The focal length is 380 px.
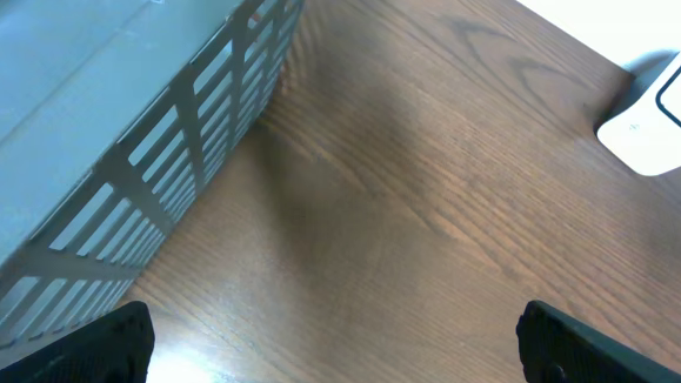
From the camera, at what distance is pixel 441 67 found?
452 millimetres

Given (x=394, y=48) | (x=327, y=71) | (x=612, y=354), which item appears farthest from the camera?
(x=394, y=48)

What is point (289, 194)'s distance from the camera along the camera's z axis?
367 millimetres

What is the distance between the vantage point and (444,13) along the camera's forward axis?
477 millimetres

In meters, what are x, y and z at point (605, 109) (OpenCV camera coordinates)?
(0.339, -0.105, 0.491)

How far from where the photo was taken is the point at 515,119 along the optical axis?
45.5 cm

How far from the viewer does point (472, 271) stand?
38.8 centimetres

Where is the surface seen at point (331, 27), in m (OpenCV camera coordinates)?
(-0.011, -0.187, 0.433)

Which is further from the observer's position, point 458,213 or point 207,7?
point 458,213

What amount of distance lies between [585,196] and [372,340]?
30.2cm

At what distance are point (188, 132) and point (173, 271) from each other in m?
0.19

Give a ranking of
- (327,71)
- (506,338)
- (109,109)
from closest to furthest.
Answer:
(109,109), (506,338), (327,71)

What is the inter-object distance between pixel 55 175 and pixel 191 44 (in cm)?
6.0

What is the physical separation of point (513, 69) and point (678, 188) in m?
0.26

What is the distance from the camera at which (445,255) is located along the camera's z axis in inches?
15.20

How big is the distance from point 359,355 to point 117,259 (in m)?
0.22

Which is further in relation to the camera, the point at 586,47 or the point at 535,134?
the point at 586,47

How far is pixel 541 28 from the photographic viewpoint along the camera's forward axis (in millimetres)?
507

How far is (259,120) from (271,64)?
135 mm

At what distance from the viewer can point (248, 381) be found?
316mm

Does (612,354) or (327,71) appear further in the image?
(327,71)

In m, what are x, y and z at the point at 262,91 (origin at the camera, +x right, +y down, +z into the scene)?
(-0.059, -0.077, 0.290)

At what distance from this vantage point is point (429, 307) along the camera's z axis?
368 millimetres
